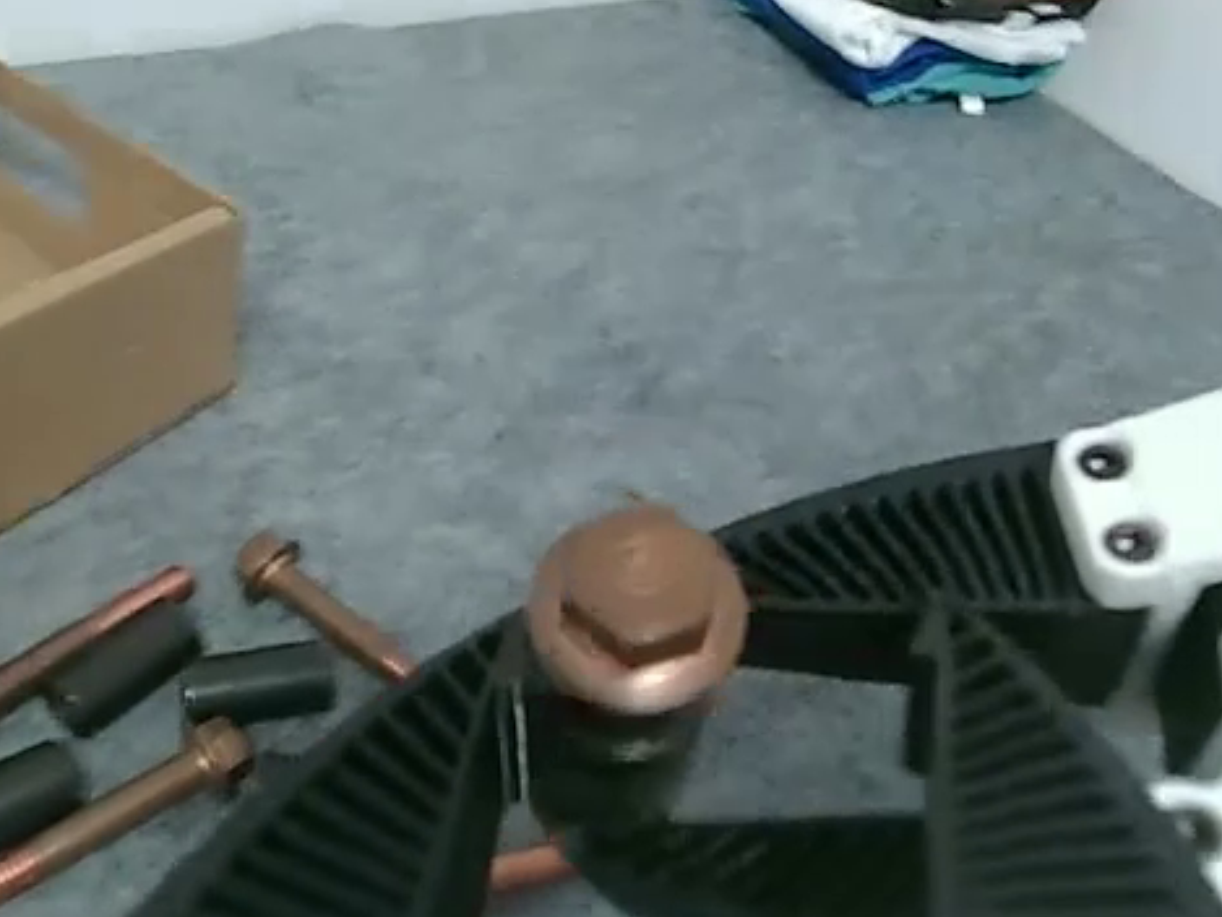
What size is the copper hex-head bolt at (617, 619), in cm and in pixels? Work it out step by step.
Physical size ≈ 2.2 cm
Edges: (534, 647), (739, 579)
Size in the image = √((739 − 534)² + (647 − 579)²) = 216 px
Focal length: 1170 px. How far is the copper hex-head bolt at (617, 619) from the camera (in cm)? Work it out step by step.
Distance from the camera = focal length × physical size / size in the image = 1170 × 2.2 / 216 = 11.9 cm
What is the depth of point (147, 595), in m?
0.30
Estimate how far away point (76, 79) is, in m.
0.48
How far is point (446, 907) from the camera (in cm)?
8.7
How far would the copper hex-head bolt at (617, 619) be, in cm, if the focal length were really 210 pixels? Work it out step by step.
Distance from the camera = focal length × physical size / size in the image = 210 × 2.2 / 216 = 2.1 cm
